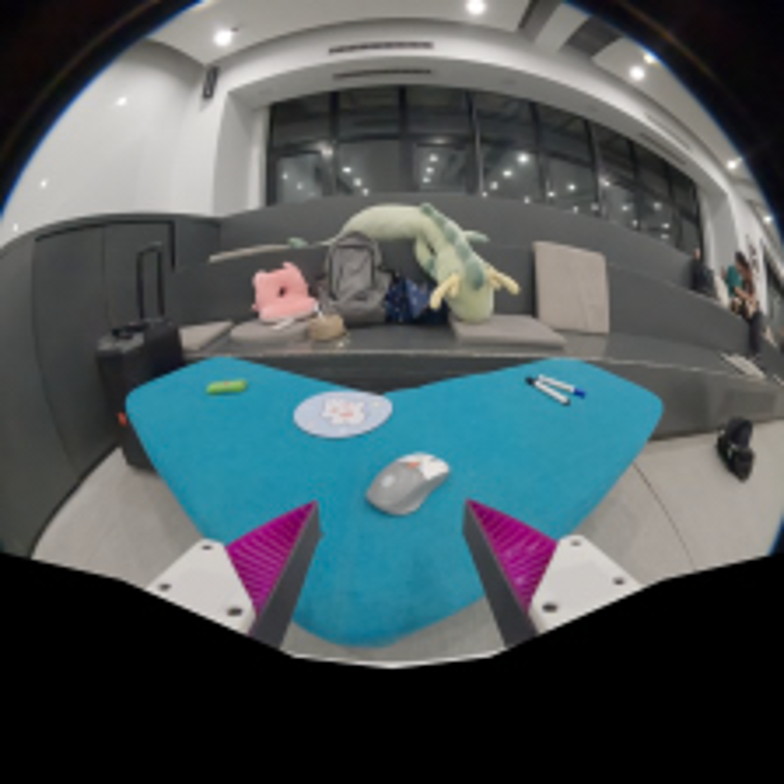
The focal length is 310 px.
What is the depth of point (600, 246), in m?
1.72
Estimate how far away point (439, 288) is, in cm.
112.2
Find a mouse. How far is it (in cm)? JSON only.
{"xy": [404, 484], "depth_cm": 36.9}
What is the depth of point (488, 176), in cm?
238.6
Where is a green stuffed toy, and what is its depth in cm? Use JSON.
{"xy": [467, 281], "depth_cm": 113.7}
